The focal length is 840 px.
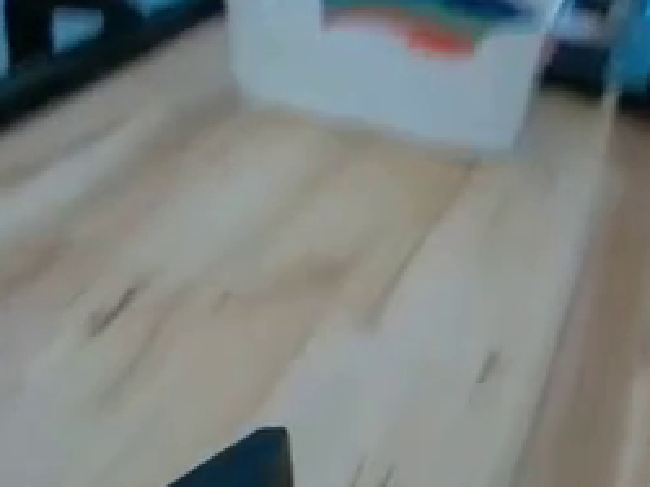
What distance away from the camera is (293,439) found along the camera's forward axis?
304mm

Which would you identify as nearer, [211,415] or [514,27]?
[211,415]

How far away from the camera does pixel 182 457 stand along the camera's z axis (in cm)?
29.4

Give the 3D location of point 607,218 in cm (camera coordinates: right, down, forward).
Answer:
(16.0, -1.4, 46.4)

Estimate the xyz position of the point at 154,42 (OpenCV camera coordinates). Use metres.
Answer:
(-0.119, -0.141, 0.624)

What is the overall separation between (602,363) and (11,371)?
0.787 ft

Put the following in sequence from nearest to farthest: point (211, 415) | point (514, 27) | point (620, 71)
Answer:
point (211, 415) → point (514, 27) → point (620, 71)

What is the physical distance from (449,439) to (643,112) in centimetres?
38.5

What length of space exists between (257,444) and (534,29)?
41.9 cm

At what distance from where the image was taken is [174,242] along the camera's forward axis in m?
0.41

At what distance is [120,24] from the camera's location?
0.60m

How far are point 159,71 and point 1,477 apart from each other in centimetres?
37.6

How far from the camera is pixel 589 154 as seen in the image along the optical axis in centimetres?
53.4

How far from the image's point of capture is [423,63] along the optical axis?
496 millimetres

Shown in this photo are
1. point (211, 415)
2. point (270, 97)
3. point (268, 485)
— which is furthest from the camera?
point (270, 97)

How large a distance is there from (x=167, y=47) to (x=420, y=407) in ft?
1.35

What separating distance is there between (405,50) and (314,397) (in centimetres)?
24.8

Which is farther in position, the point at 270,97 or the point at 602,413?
the point at 270,97

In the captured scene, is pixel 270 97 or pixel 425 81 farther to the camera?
pixel 270 97

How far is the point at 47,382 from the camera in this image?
32.3cm

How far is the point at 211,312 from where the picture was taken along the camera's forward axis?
0.37 meters

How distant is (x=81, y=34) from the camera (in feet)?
2.02

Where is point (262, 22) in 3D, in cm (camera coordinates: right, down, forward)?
(-3.6, -13.2, 52.2)
